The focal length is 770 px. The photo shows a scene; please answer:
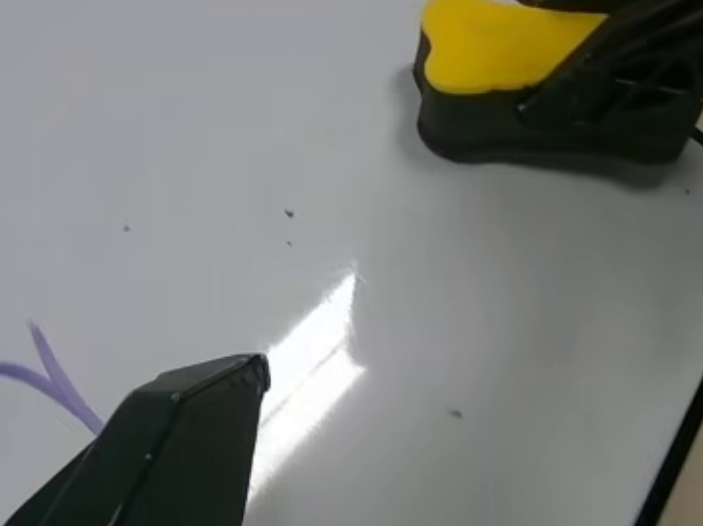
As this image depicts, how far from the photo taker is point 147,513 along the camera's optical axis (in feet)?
0.225

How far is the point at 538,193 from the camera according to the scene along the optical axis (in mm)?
198

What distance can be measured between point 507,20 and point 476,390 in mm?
88

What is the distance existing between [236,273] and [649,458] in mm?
99

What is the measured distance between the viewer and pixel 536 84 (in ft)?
0.558

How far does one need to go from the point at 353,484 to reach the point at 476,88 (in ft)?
0.289

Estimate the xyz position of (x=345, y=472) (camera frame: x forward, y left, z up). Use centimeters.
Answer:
(14.5, 0.1, -4.0)

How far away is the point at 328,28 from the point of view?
0.213 meters

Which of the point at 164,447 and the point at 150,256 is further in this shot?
the point at 150,256

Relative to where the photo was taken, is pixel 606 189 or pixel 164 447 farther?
pixel 606 189

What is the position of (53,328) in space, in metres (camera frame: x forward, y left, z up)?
(0.147, 0.054, -0.012)

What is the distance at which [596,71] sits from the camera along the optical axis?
6.20 inches

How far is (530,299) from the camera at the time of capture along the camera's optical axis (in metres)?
0.179

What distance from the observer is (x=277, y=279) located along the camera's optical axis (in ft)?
0.545

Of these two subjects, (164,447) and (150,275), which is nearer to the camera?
(164,447)

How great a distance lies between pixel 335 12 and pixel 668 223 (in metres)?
0.109

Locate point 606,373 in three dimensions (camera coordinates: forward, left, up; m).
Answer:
(0.172, -0.059, -0.026)

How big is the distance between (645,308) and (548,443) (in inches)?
1.99

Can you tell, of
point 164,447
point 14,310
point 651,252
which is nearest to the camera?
point 164,447

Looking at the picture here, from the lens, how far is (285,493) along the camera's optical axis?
0.140m

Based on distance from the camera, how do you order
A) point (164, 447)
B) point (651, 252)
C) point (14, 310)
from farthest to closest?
point (651, 252), point (14, 310), point (164, 447)

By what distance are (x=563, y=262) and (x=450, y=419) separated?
56 millimetres

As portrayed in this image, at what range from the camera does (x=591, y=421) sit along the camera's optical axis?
164 millimetres
